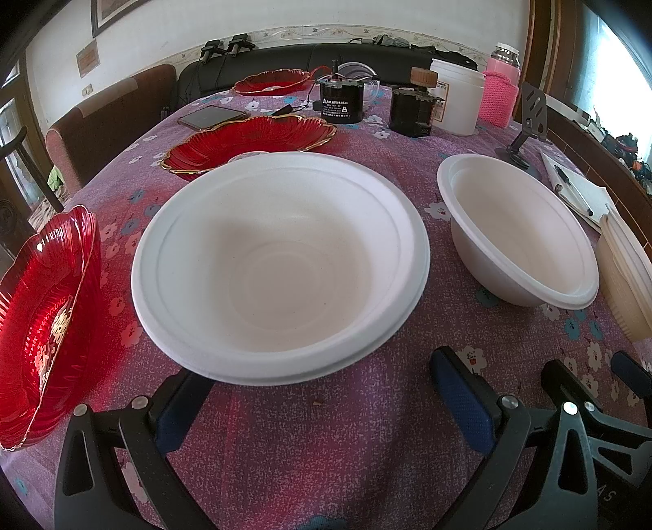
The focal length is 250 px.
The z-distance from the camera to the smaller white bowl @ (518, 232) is 6in.
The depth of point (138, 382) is 4in.
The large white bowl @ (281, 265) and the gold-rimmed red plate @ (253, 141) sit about 7in from each other.
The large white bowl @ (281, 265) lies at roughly 6in from the camera.
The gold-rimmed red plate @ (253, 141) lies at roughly 10in from the camera.
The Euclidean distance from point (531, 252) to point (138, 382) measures 11in.
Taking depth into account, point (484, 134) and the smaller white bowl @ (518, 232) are 11in apart.
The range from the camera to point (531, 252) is 6in.
